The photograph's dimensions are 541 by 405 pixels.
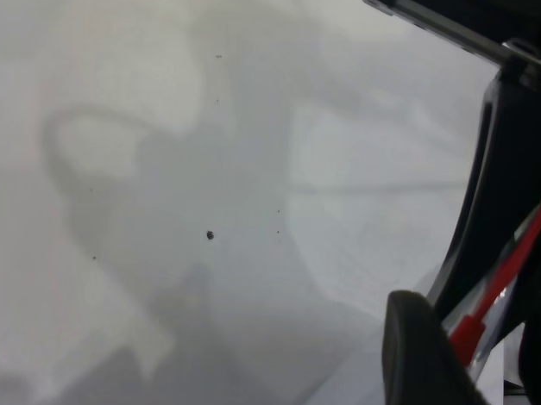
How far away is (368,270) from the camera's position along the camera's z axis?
32.3 cm

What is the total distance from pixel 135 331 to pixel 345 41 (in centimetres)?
24.1

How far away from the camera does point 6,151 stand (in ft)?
0.737

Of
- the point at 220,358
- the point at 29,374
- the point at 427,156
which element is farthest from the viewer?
the point at 427,156

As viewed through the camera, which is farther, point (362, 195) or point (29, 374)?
point (362, 195)

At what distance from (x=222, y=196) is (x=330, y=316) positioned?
0.093m

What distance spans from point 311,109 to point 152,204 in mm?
128

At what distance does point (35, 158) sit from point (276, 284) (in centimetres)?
13.3

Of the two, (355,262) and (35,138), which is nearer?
(35,138)

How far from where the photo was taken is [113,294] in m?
0.235

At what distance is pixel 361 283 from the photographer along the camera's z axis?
0.317 metres

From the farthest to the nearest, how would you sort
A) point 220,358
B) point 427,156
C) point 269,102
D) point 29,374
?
point 427,156
point 269,102
point 220,358
point 29,374

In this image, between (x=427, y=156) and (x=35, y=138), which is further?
(x=427, y=156)

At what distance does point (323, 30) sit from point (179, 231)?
7.17 inches

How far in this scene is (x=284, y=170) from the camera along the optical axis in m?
0.307

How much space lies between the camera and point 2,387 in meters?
0.203

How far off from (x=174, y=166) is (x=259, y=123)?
2.49 inches

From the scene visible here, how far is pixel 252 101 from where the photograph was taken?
30.8 centimetres

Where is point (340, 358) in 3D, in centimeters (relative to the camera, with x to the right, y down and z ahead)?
(3.9, 8.7, 29.5)

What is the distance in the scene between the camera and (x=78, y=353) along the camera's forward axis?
0.221 metres

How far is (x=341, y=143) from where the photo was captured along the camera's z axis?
0.340 meters

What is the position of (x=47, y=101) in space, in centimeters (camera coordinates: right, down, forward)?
(-10.0, -4.5, 24.1)

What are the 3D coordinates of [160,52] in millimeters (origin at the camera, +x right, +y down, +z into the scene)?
(-58, -79, 281)
